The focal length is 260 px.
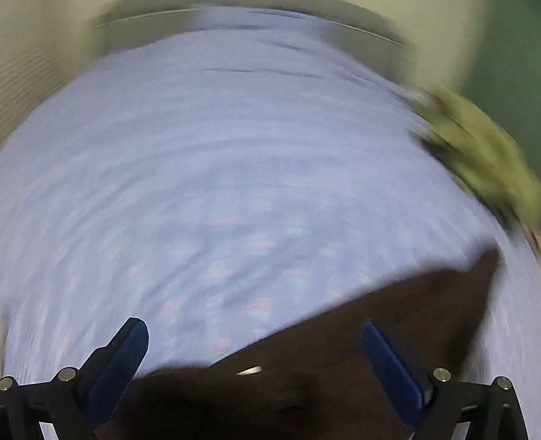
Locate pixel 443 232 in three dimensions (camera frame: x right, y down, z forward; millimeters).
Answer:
(328, 14, 414)

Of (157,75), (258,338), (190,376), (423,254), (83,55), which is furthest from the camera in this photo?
(83,55)

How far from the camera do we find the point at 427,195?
0.476 meters

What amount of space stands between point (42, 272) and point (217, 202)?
10.87 inches

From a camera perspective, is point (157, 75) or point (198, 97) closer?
point (198, 97)

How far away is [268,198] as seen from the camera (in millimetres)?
383

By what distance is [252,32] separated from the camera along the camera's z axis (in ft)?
2.905

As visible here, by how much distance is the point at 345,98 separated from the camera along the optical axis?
74.3cm

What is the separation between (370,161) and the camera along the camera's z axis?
505 millimetres

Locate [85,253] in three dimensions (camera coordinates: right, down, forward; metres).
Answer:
(-0.243, 0.038, 0.280)

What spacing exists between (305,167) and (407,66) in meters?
1.636

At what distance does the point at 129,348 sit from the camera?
0.080 meters

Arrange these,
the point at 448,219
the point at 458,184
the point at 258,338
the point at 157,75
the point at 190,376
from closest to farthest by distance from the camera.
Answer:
the point at 190,376
the point at 258,338
the point at 448,219
the point at 458,184
the point at 157,75

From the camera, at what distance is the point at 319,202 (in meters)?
0.396

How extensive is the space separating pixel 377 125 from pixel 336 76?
0.388 metres

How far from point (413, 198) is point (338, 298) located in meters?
0.288

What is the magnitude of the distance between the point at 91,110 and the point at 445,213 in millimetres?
889

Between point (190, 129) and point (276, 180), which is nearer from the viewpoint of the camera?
point (276, 180)

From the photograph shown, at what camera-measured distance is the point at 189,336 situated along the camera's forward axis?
9.52 inches

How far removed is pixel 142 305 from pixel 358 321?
24.1 centimetres

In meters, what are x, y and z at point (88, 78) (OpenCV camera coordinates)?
(-0.713, -0.598, 0.745)

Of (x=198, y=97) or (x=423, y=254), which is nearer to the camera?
(x=423, y=254)

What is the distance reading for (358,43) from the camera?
3.541ft
